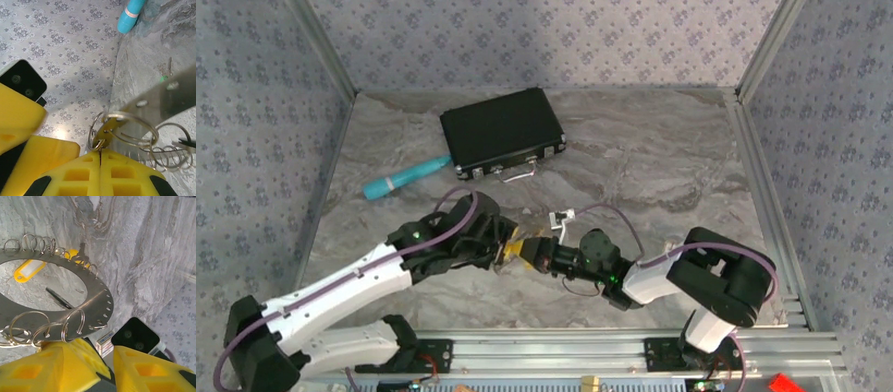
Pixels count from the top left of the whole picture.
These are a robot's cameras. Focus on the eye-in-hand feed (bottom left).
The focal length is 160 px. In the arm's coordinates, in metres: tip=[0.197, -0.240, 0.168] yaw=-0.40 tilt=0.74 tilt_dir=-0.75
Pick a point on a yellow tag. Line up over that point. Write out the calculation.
Yellow tag: pixel (30, 271)
Going straight down, the gripper lands at: (62, 328)
Gap right in the picture: about 0.029 m (measured parallel to the ground, though from here the point appears left of the landing spot)
Gap up in the picture: about -0.022 m (measured parallel to the ground, though from here the point appears above the landing spot)
Picture right, in the arm's axes = (cos(yaw), sin(yaw)) = (cos(-0.40), sin(-0.40)) = (0.921, -0.389)
Picture up, in the arm's axes = (-sin(yaw), cos(yaw)) = (0.389, 0.921)
Move = gap right * picture right + gap up * picture up = 0.029 * (0.921, -0.389) + (-0.022) * (0.389, 0.921) = (0.018, -0.032) m
Target = tip + move = (0.197, -0.240) + (0.018, -0.032) = (0.215, -0.272) m
Length of the move = sqrt(0.018^2 + (-0.032)^2) = 0.037 m
Lined up to begin with (within 0.02 m)? 0.037 >= 0.02, so no
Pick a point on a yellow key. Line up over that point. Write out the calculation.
Yellow key: pixel (71, 253)
Going straight down, the gripper lands at: (62, 328)
Gap right in the picture: about 0.098 m
Gap up in the picture: about -0.019 m (measured parallel to the ground, though from here the point appears above the landing spot)
Picture right, in the arm's axes = (cos(yaw), sin(yaw)) = (cos(-0.40), sin(-0.40)) = (0.921, -0.389)
Picture up, in the arm's axes = (-sin(yaw), cos(yaw)) = (0.389, 0.921)
Move = gap right * picture right + gap up * picture up = 0.098 * (0.921, -0.389) + (-0.019) * (0.389, 0.921) = (0.083, -0.056) m
Target = tip + move = (0.197, -0.240) + (0.083, -0.056) = (0.280, -0.296) m
Length of the move = sqrt(0.083^2 + (-0.056)^2) = 0.100 m
Lined up to begin with (within 0.02 m)? 0.100 >= 0.02, so no
